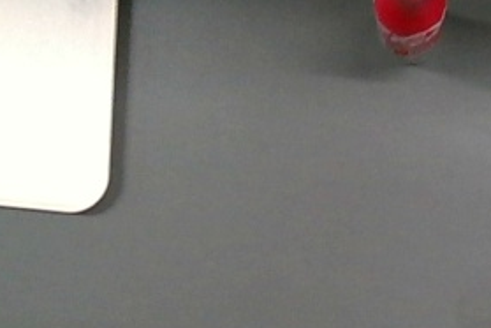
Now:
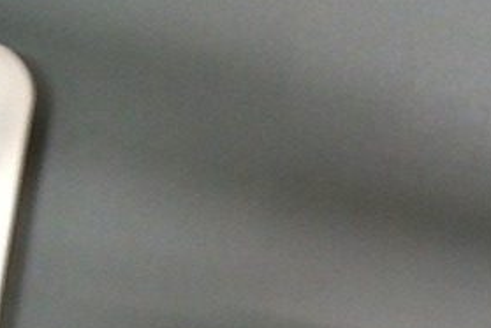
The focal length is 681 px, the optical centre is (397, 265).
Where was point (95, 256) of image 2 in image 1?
[183, 66]
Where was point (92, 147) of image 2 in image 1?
out of view
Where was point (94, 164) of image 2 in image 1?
out of view
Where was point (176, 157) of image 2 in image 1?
out of view
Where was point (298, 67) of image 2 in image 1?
out of view
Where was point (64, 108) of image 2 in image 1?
out of view
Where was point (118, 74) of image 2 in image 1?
out of view
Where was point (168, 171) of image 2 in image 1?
out of view
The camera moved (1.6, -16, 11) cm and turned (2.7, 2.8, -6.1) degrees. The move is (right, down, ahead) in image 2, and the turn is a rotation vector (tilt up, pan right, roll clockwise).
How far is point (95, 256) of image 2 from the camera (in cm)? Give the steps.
Match in image 1: (183, 66)
Lens distortion: small
Corrected for the turn = (183, 66) rotated by (-2.7, -2.8, 6.1) degrees = (170, 74)
Disparity in y = 74 - 256 = -182 px
Pixels from centre = 74 - 265 = -191 px
Depth = (focal length × move down - pixels from centre × move ahead) / disparity = (681 × (-16) - (-191) × 11) / (-182) = (-10896 - (-2101)) / (-182) = -8795 / (-182) = 48.3 cm
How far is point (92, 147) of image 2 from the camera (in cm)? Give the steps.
Match in image 1: out of view, so can't triangulate
Depth ≈ 47.2 cm
